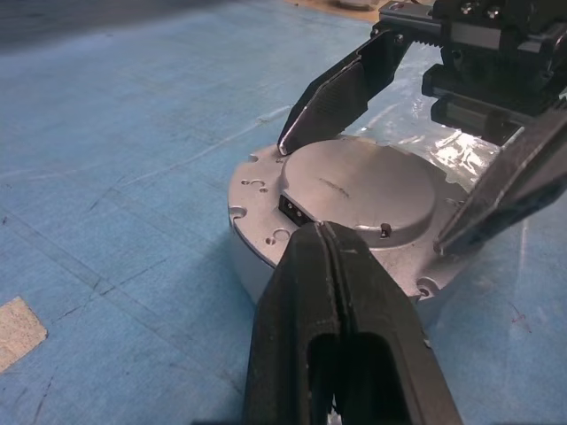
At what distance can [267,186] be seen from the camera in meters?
0.13

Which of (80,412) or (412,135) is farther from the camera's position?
(412,135)

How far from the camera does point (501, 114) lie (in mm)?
132

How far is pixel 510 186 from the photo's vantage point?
93 millimetres

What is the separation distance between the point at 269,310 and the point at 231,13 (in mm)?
518

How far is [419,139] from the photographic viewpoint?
0.24m

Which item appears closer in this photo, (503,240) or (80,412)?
(80,412)

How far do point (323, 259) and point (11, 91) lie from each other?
0.29m

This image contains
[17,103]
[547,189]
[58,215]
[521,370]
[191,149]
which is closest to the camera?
[547,189]

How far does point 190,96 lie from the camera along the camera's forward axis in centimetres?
26.8

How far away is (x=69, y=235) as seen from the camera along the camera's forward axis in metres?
0.15

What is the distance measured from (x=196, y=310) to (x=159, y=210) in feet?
0.20

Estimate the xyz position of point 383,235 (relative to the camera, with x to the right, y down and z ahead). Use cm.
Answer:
(2.9, 0.6, 10.4)

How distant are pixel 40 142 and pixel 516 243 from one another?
264 mm

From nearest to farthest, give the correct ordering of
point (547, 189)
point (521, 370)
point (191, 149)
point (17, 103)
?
point (547, 189) → point (521, 370) → point (191, 149) → point (17, 103)

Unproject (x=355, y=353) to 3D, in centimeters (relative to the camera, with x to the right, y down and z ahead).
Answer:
(1.2, 2.5, 6.1)

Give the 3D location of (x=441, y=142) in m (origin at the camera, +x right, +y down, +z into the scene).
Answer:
(0.109, -0.050, 0.242)

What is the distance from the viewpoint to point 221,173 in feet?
0.64

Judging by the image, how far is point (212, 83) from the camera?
11.44 inches

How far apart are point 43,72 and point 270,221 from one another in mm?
288

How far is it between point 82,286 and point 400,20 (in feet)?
0.54

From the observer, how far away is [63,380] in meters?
0.10
